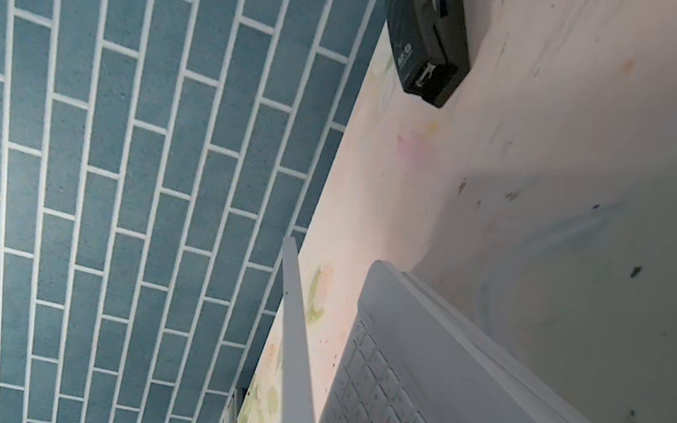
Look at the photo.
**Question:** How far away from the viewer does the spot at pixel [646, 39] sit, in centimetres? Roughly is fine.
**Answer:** 18cm

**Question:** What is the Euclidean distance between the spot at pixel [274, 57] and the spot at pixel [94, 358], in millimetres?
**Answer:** 449mm

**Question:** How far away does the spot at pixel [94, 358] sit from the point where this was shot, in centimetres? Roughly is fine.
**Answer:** 62cm

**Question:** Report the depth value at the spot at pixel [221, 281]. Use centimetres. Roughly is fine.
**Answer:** 61cm

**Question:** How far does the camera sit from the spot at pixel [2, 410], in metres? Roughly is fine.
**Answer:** 0.62m

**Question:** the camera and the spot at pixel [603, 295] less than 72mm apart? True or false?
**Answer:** false

